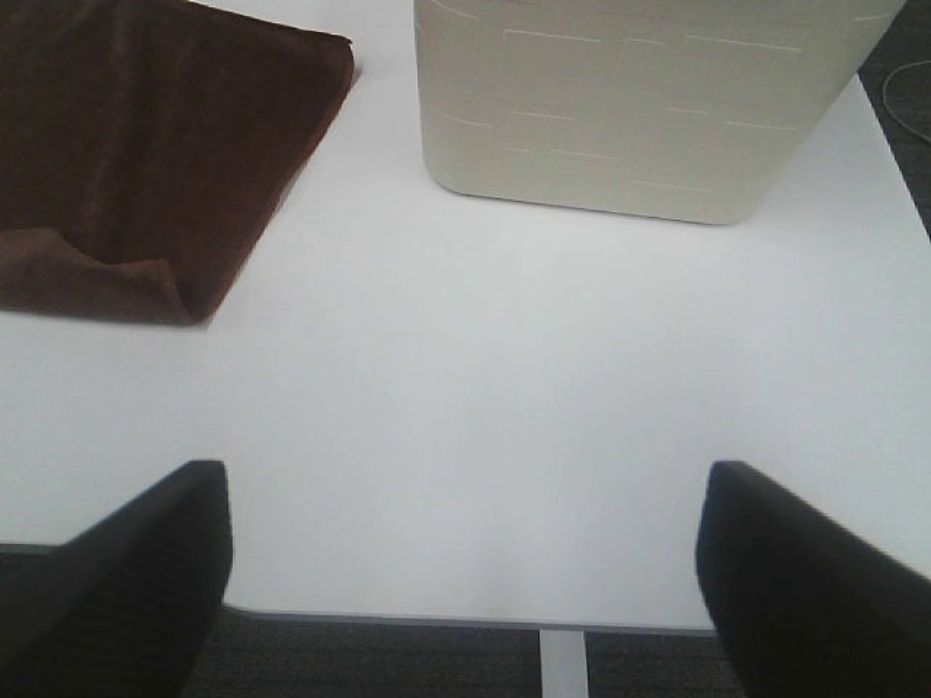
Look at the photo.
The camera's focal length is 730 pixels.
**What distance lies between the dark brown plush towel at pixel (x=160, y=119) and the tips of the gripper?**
44.1 cm.

